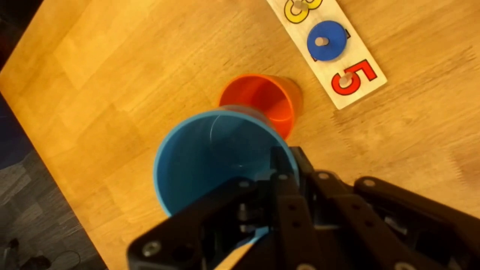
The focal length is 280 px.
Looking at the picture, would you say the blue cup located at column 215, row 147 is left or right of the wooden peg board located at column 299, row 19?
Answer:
Left
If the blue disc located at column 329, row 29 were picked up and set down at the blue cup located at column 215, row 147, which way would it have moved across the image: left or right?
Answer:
Left
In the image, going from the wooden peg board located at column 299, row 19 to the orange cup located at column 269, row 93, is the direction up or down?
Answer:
Down
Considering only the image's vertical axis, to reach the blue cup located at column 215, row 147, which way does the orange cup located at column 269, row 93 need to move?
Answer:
Down
